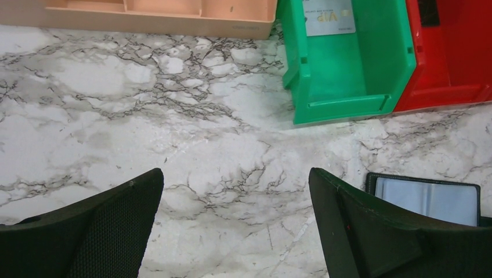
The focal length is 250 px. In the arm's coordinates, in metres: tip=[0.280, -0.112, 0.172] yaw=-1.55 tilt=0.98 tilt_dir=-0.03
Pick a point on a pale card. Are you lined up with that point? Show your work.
Pale card: pixel (329, 11)
Spot straight below the gripper: (230, 170)
Gap right in the image ≈ 0.127 m
Gap up in the image ≈ 0.206 m
Image right, in the arm's axes = (cos(yaw), sin(yaw)) = (cos(-1.55), sin(-1.55)) = (0.021, -1.000)
Image up, in the arm's axes = (-sin(yaw), cos(yaw)) = (1.000, 0.021)
Move = gap right × image right + gap up × image up = 0.127 × (0.021, -1.000) + 0.206 × (1.000, 0.021) = (0.209, -0.123) m
Goal = tip + move = (0.280, -0.112) + (0.209, -0.123) = (0.489, -0.235) m
Length of the move = √(0.209² + (-0.123)²) = 0.243 m
Lined up (within 0.02 m)? 0.243 ≥ 0.02, so no
